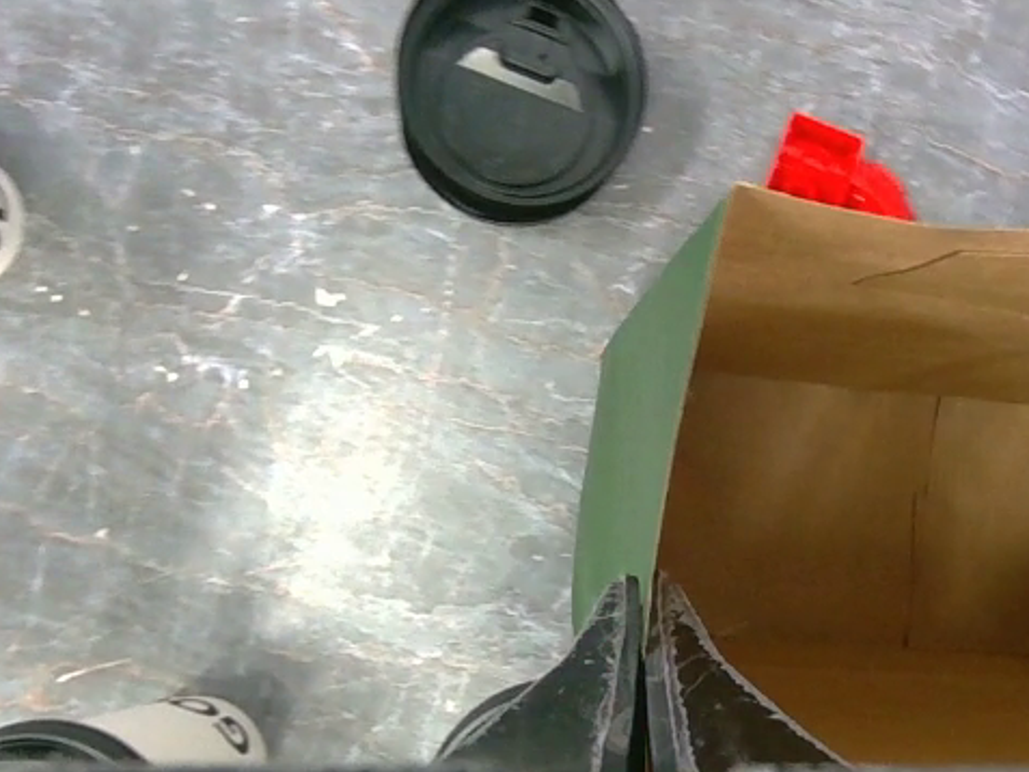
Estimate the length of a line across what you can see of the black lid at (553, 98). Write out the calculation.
True span ≈ 9.1 cm
Opposite edges: (400, 98), (643, 98)
Span in pixels = 643 - 400 = 243 px
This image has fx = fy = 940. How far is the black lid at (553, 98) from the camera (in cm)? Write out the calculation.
Distance from the camera = focal length · true span / span in pixels = 940 · 9.1 / 243 = 35.2 cm
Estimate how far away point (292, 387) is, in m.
0.401
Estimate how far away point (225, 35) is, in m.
0.399
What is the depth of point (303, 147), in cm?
40.0
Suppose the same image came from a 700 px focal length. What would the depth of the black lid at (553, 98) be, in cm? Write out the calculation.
Distance from the camera = focal length · true span / span in pixels = 700 · 9.1 / 243 = 26.2 cm
